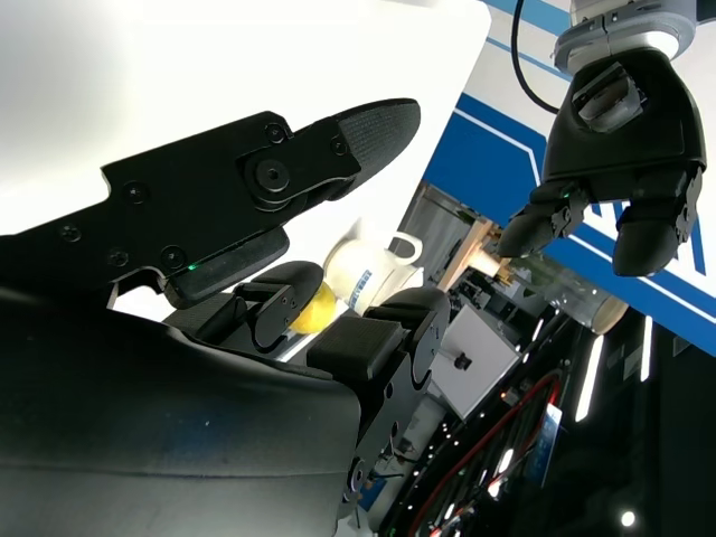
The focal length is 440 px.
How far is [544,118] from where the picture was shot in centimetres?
110.8

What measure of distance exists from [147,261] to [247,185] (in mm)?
23

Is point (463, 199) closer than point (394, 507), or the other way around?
point (463, 199)

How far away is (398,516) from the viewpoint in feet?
17.543

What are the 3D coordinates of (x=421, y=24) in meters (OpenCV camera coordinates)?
(0.055, -0.227, 0.402)

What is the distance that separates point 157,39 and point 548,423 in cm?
509.9

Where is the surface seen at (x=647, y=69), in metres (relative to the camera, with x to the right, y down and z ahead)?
(0.172, -0.121, 0.262)

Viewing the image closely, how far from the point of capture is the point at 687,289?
1.102 metres

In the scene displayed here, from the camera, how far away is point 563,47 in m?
0.292

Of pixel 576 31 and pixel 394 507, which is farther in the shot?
pixel 394 507

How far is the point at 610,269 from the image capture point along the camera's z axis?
1187 millimetres

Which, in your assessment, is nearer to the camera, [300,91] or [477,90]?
[300,91]

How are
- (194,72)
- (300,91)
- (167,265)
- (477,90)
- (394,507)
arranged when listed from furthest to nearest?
1. (394,507)
2. (477,90)
3. (300,91)
4. (194,72)
5. (167,265)

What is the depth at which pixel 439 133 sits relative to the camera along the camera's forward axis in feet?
2.108

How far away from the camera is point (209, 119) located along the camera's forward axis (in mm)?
256

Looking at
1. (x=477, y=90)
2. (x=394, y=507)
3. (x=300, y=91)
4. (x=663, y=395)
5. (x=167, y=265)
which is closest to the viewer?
(x=167, y=265)

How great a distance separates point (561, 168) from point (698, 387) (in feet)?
13.732

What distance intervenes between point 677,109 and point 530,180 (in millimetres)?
988

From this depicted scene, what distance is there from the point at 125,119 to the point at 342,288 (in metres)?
0.338

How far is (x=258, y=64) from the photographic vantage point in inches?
10.56

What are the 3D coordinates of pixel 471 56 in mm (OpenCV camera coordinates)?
(140, -272, 554)

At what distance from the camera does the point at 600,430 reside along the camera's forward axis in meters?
4.127

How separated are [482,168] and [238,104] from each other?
1.088 metres
